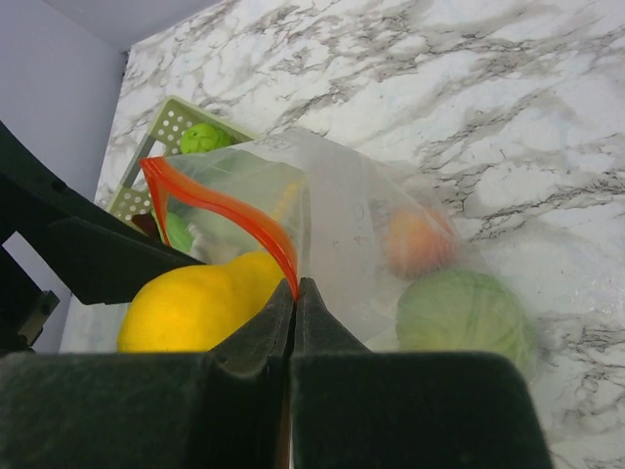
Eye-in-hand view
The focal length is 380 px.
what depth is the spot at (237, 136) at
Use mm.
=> About 489 millimeters.
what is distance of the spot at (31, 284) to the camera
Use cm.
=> Estimated at 19.6 centimeters.
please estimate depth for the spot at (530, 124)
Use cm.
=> Roughly 35.1 centimeters.
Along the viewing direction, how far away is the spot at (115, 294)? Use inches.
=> I'd say 7.7 inches.
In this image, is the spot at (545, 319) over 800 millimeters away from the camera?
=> No
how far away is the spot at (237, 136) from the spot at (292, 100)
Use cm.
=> 9.2 centimeters
